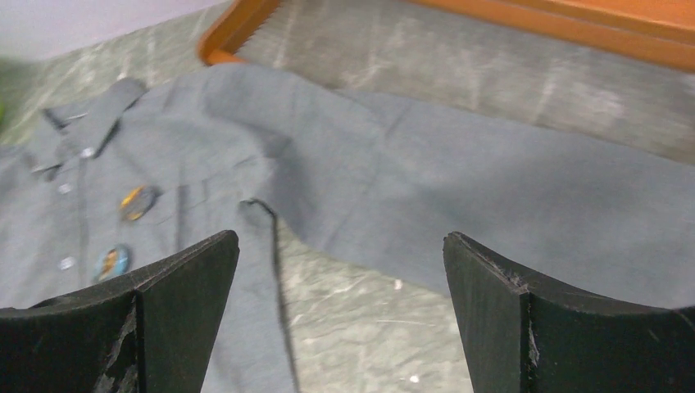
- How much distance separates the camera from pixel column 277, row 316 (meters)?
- Pixel column 277, row 316 sits about 0.29 m away.
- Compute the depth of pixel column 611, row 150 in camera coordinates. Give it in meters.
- The depth is 0.24 m.
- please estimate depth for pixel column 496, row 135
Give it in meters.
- Roughly 0.28 m.
